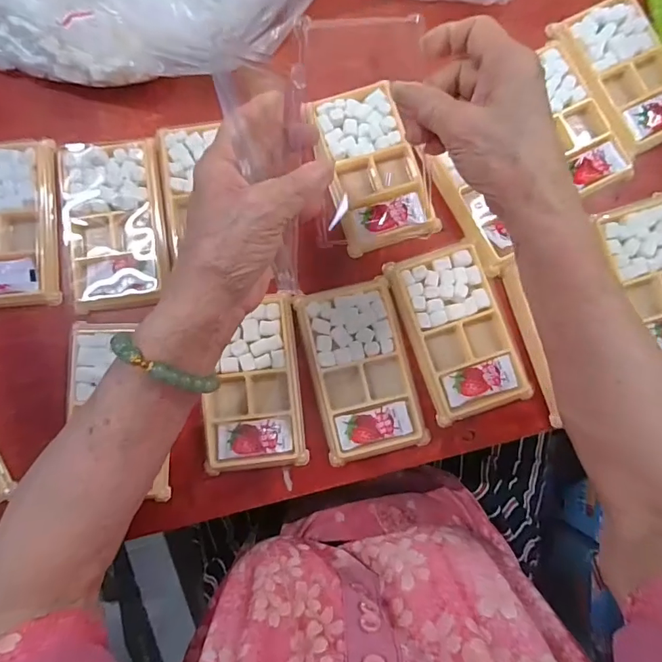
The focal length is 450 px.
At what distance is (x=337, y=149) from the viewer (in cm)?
37.6

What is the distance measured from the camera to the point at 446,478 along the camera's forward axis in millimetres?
509

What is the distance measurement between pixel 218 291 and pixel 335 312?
14.4 centimetres

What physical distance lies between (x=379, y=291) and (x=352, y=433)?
0.380 ft

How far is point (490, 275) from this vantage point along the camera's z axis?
374 mm

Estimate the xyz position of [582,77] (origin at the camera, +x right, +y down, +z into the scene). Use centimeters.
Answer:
(21.4, -21.6, 38.5)

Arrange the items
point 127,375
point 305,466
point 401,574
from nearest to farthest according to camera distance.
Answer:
point 127,375
point 401,574
point 305,466

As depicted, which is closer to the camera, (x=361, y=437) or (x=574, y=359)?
(x=574, y=359)

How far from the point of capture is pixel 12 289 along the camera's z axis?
0.358 metres

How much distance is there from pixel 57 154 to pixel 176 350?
24.2cm

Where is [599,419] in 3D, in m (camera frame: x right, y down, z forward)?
(0.158, 0.052, 0.266)

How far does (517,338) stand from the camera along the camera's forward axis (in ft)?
1.209

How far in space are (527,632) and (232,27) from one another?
478mm

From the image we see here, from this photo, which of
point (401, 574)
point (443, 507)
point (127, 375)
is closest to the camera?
point (127, 375)

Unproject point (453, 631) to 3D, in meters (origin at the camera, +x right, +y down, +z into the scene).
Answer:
(0.074, 0.182, 0.274)

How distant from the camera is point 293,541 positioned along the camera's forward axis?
374 millimetres

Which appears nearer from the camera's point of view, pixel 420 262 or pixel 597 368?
pixel 597 368

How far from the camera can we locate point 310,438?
364mm

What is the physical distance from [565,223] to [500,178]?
1.64 inches

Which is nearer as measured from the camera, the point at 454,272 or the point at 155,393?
the point at 155,393

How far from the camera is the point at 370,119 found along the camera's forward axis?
0.380m

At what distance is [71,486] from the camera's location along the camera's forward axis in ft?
0.810

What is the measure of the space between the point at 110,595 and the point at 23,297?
1.620ft
